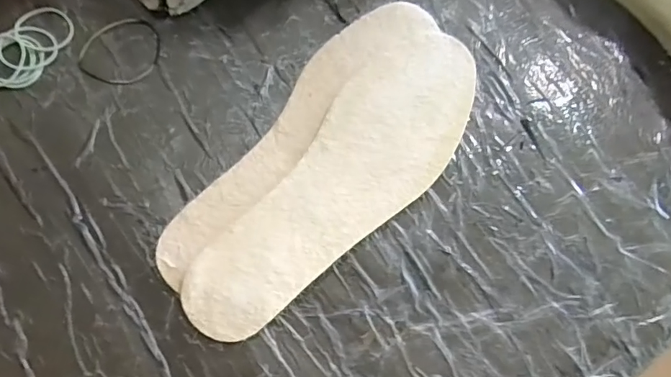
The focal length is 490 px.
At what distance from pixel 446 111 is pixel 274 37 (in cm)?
14.8

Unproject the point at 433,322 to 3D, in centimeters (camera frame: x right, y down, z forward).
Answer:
(6.8, 9.3, 33.5)

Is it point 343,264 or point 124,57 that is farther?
point 124,57

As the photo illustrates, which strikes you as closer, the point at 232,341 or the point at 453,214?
the point at 232,341

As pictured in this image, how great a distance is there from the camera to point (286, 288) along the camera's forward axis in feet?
1.08

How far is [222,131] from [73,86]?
0.398 feet

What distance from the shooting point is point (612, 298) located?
1.119 ft

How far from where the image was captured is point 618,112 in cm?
37.7

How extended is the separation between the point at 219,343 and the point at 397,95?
21.8 centimetres

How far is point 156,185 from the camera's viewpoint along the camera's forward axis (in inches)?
14.08

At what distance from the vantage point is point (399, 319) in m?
0.34

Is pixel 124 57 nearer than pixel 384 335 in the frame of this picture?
No

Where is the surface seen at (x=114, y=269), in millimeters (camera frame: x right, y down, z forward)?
(-155, 57, 340)

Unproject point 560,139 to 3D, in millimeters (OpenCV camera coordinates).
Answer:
(172, -37, 371)

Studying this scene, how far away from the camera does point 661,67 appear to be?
1.275 feet

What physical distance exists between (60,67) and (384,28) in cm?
25.5

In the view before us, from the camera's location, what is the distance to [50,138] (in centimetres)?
36.1

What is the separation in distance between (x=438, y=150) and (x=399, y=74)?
2.56 inches

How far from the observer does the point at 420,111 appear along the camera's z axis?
363 mm

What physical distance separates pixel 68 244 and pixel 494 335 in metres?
0.30

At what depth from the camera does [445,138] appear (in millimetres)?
361
